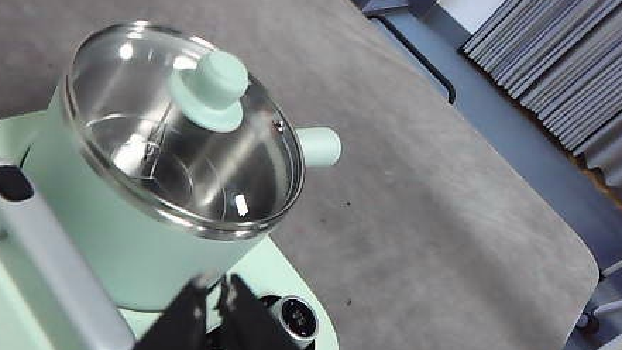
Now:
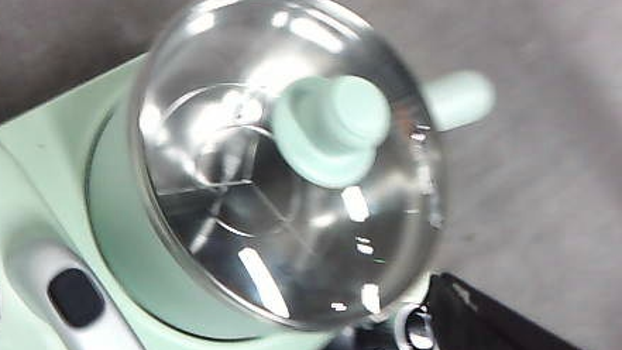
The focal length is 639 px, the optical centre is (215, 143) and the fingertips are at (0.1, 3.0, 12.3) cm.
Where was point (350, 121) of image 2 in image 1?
[221, 70]
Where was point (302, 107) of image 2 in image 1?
[190, 78]
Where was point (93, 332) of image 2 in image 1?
[25, 207]
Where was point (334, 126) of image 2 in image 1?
[211, 75]
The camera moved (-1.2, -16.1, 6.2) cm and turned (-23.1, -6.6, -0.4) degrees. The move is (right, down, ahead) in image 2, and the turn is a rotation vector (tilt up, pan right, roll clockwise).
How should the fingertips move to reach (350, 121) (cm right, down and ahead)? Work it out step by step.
In image 1: (221, 70)
Lens distortion: small
Without the rotation = (221, 70) rotated by (23.1, 6.6, 0.4) degrees = (304, -222)
Disparity in y = -222 − 121 = -343 px
Pixels from centre = -222 − 143 = -365 px
Depth = (focal length × move down − pixels from centre × move ahead) / disparity = (639 × (-16.1) − (-365) × 6.2) / (-343) = (-10287.9 − (-2263)) / (-343) = -8024.9 / (-343) = 23.4 cm
Right of the camera = (x − centre x) × depth / focal length = (350 − 215) × 23.4 / 639 = 4.9 cm
Down from the camera = (y − centre y) × depth / focal length = (121 − 143) × 23.4 / 639 = -0.8 cm
Offset = (right, down, depth) − fingertips = (4.9, -0.8, 23.4) − (0.1, 3.0, 12.3) = (4.8, -3.8, 11.1) cm
Between the fingers? no
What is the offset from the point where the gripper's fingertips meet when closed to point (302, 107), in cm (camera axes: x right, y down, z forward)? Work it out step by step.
In image 1: (190, 78)
Lens distortion: small
Without the rotation = (190, 78) rotated by (23.1, 6.6, 0.4) degrees = (268, -211)
Disparity in y = -211 − 107 = -318 px
Pixels from centre = -211 − 143 = -354 px
Depth = (focal length × move down − pixels from centre × move ahead) / disparity = (639 × (-16.1) − (-354) × 6.2) / (-318) = (-10287.9 − (-2194.8)) / (-318) = -8093.1 / (-318) = 25.5 cm
Right of the camera = (x − centre x) × depth / focal length = (302 − 215) × 25.5 / 639 = 3.5 cm
Down from the camera = (y − centre y) × depth / focal length = (107 − 143) × 25.5 / 639 = -1.4 cm
Offset = (right, down, depth) − fingertips = (3.5, -1.4, 25.5) − (0.1, 3.0, 12.3) = (3.4, -4.4, 13.2) cm
Between the fingers? no
